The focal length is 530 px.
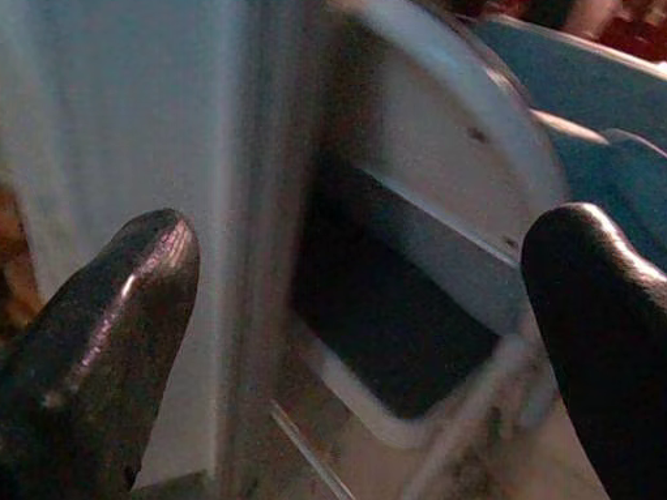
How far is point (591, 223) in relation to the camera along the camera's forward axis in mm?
91

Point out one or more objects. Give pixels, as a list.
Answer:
- folding chair [475, 179]

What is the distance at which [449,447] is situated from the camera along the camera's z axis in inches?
18.68

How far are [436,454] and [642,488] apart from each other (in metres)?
0.44

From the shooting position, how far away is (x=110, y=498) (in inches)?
2.65

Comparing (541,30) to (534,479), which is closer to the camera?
(541,30)

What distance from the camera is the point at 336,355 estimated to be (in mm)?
505

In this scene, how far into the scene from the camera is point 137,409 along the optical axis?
73mm

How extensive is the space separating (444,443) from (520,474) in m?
0.54

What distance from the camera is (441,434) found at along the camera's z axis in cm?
48.0

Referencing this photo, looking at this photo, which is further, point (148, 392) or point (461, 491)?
point (461, 491)

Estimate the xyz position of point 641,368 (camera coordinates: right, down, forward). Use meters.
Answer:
(0.041, 0.016, 0.071)

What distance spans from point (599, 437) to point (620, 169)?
0.27m

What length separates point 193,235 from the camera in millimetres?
100

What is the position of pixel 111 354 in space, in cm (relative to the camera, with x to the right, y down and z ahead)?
(-2.8, 1.3, 6.5)

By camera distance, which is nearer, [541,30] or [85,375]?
[85,375]

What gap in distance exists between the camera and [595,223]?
91 millimetres
